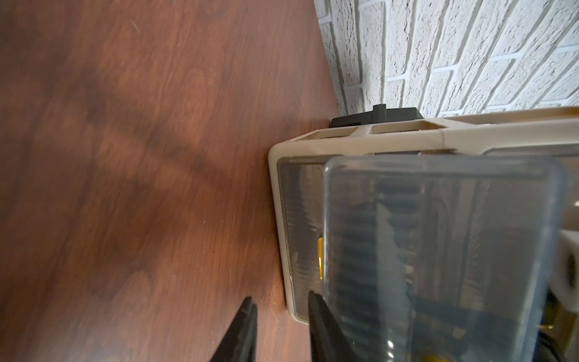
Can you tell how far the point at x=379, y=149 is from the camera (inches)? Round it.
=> roughly 6 in
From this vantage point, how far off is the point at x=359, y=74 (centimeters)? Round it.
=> roughly 47 cm
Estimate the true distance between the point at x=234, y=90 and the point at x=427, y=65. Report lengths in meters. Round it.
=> roughly 0.47 m
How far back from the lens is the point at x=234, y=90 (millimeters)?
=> roughly 155 mm
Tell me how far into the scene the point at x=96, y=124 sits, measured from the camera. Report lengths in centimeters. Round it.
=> roughly 8 cm
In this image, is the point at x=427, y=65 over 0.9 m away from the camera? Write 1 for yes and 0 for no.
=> 0
